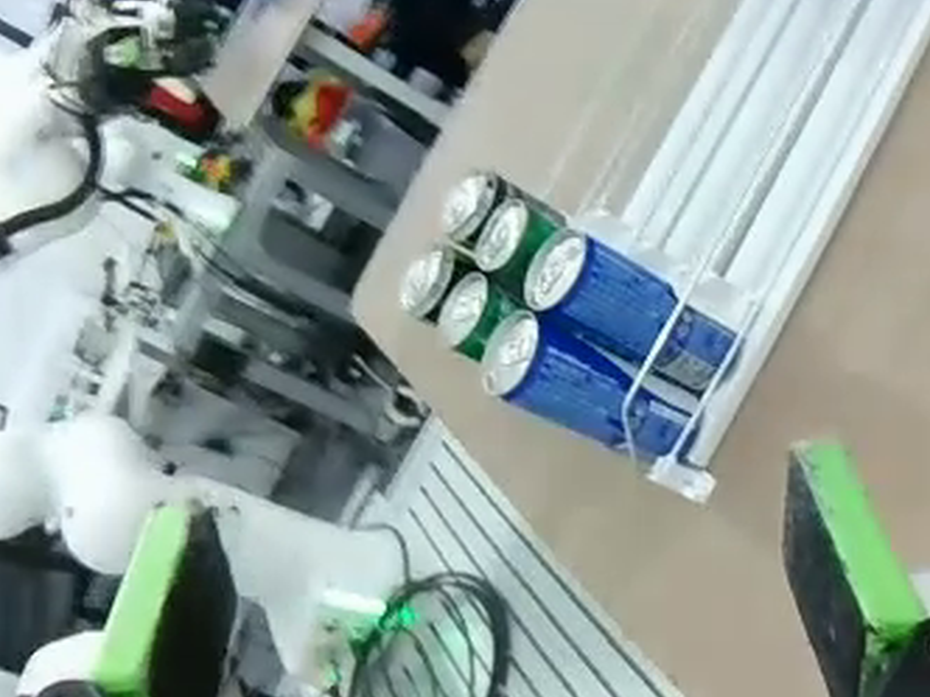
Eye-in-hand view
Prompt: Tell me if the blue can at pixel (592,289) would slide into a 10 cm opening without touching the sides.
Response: yes

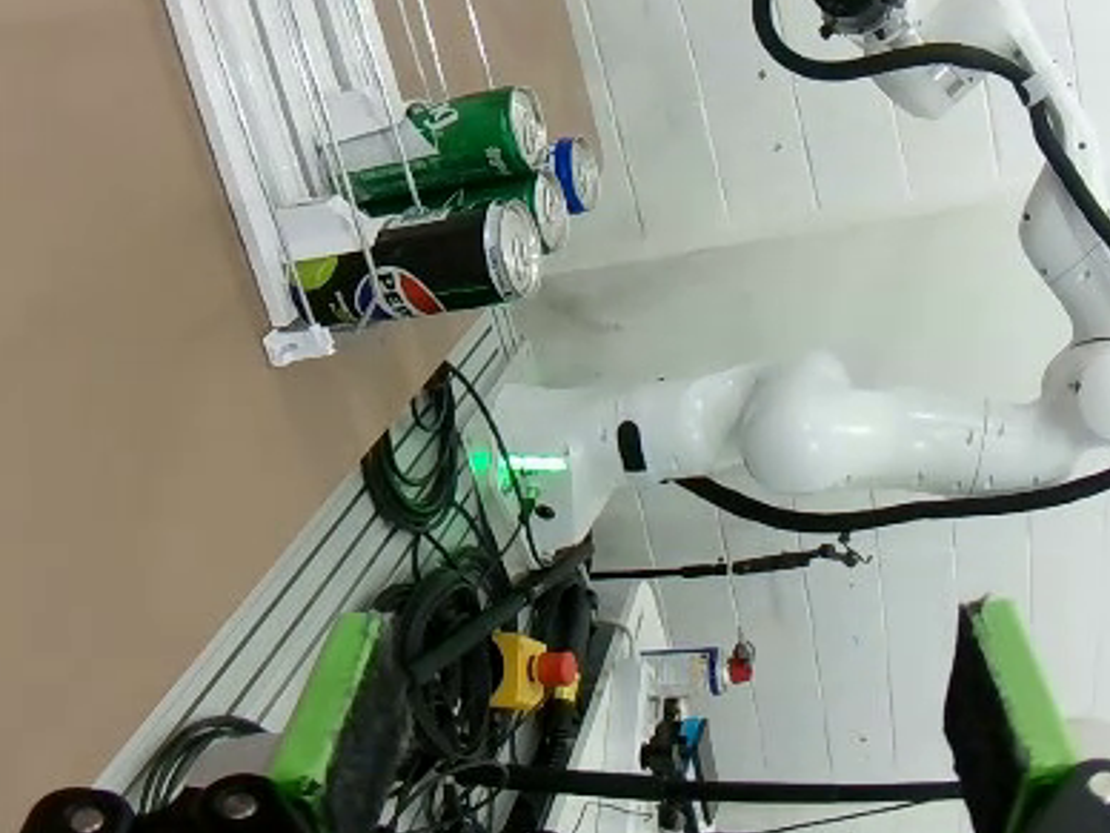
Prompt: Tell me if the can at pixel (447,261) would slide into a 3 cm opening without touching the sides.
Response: no

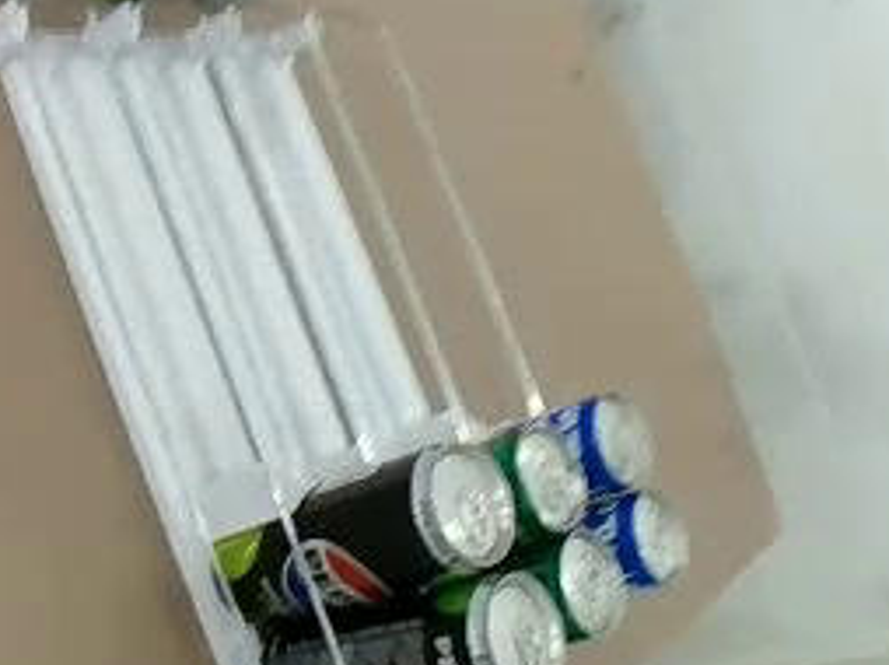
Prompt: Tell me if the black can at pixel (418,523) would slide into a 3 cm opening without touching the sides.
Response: no

